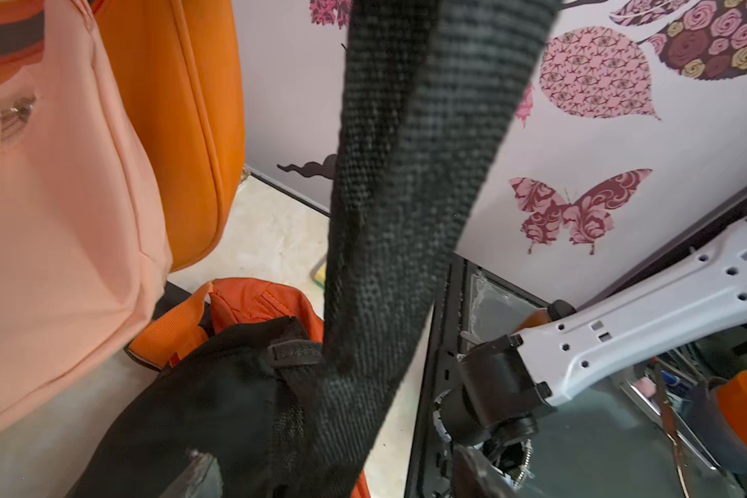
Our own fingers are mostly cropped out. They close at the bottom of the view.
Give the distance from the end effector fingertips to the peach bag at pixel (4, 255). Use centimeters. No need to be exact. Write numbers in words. Sixteen centimetres
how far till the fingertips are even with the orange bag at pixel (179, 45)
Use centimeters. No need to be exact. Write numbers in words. Fourteen centimetres
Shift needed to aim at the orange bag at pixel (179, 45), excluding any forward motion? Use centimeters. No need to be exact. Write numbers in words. Left seven centimetres, up eleven centimetres
